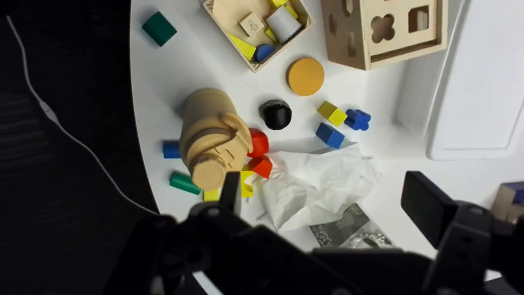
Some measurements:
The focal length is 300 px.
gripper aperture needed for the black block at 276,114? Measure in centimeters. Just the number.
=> 5.4
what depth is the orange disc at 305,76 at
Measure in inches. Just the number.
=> 22.6
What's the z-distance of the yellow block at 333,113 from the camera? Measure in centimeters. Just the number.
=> 56.6
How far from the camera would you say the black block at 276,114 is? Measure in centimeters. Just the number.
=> 55.8
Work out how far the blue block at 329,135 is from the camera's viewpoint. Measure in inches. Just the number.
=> 23.0
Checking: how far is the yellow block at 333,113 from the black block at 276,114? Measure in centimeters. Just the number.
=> 10.6
